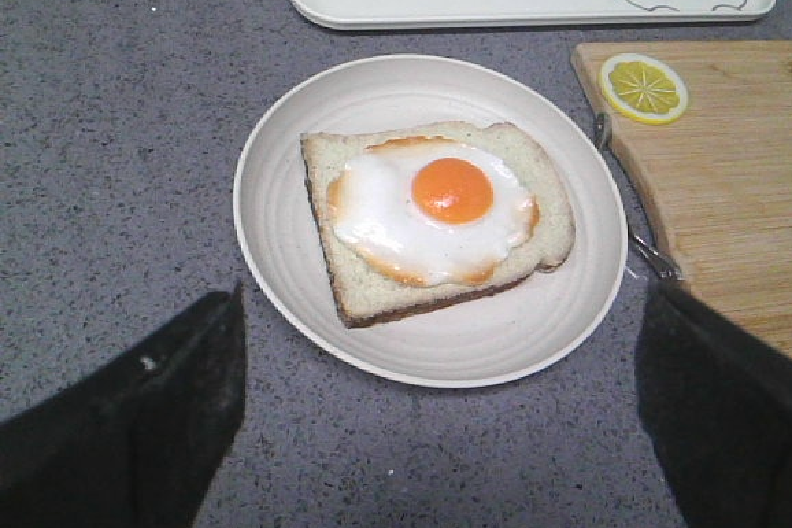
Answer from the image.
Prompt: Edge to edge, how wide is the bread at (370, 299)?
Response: 13.3cm

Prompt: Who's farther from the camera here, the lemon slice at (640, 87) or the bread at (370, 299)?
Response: The lemon slice

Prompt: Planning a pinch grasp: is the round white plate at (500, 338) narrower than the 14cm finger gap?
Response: No

